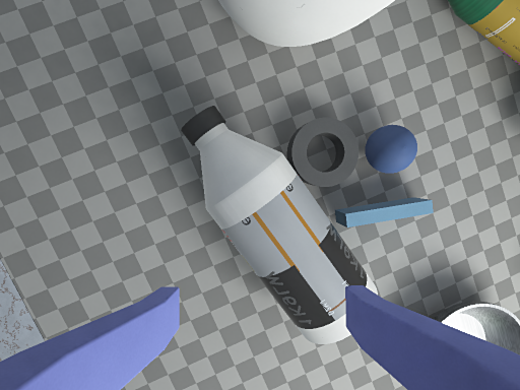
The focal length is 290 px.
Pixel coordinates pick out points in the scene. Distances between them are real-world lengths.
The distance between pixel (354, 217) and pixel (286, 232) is 8 cm.
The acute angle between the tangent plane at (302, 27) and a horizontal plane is 82°.
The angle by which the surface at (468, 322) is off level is 0°.
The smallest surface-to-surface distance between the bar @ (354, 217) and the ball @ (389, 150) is 3 cm.
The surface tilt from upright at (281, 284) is 49°.
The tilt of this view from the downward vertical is 8°.
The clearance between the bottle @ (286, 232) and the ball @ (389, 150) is 6 cm.
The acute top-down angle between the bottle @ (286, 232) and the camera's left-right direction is 54°.
